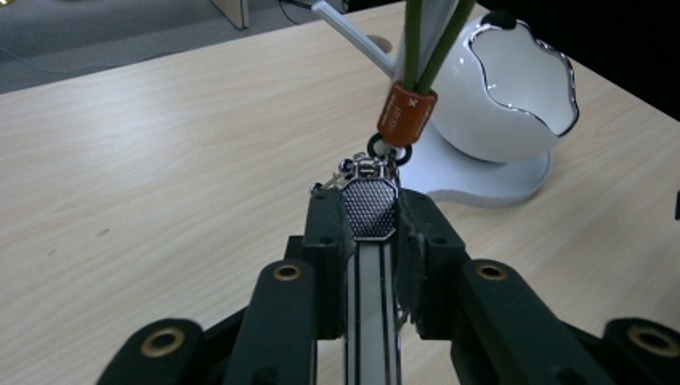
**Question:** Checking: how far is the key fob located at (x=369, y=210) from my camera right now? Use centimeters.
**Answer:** Maybe 10.8 cm.

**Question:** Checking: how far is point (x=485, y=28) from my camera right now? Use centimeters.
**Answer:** Maybe 27.3 cm.

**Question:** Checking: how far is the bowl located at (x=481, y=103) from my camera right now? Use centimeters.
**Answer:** Maybe 26.4 cm.

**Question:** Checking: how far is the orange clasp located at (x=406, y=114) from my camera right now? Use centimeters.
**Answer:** Maybe 18.1 cm.

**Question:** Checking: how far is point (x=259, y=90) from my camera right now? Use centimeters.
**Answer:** Maybe 37.9 cm.

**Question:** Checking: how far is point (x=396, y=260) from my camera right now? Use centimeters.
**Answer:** Maybe 9.4 cm.

